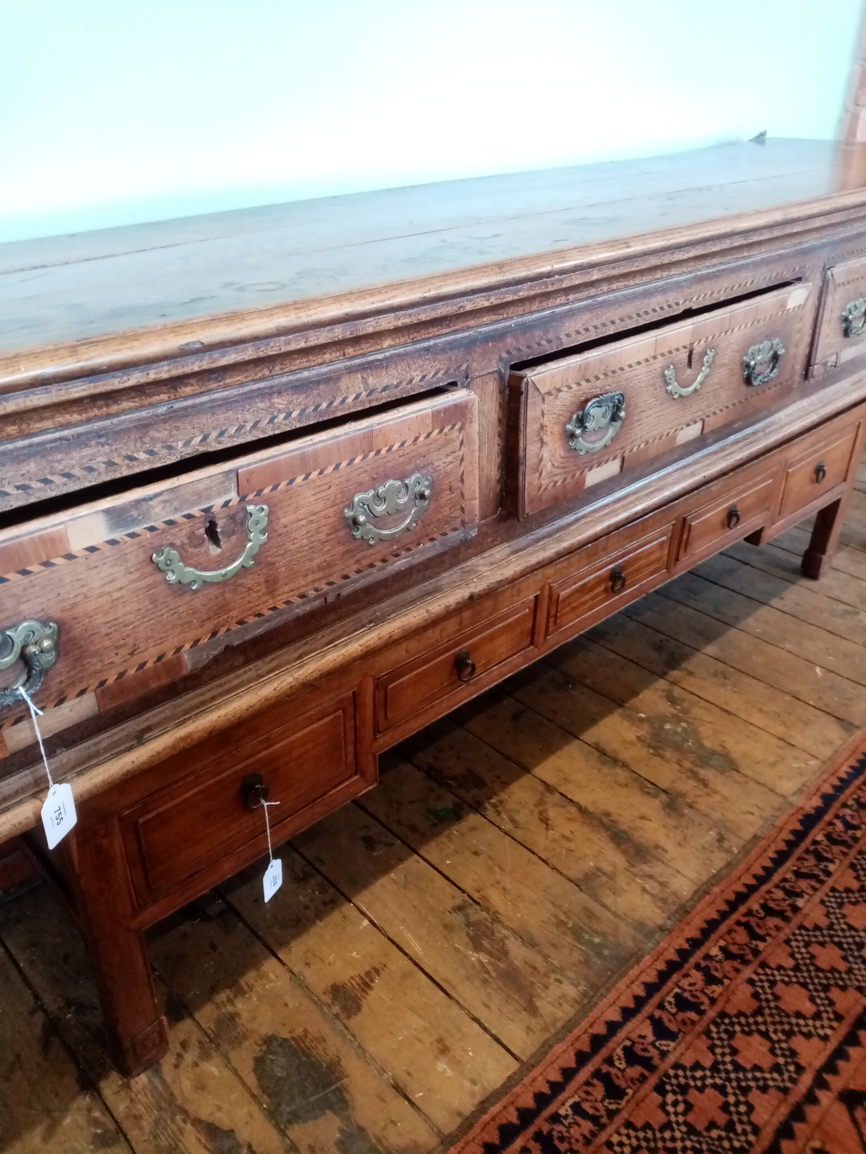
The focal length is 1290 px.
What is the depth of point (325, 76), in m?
1.495
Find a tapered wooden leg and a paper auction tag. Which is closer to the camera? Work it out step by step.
Tapered wooden leg: pixel (117, 946), depth ≈ 115.0 cm
Paper auction tag: pixel (58, 812), depth ≈ 98.9 cm
Compare the depths: 98.9 < 115.0
Closer to the camera: paper auction tag
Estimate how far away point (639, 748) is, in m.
1.694
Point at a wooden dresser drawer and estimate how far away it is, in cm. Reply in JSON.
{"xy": [652, 392], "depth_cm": 134.4}
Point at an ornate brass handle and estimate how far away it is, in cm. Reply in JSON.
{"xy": [214, 575], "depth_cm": 100.8}
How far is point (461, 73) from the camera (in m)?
1.646
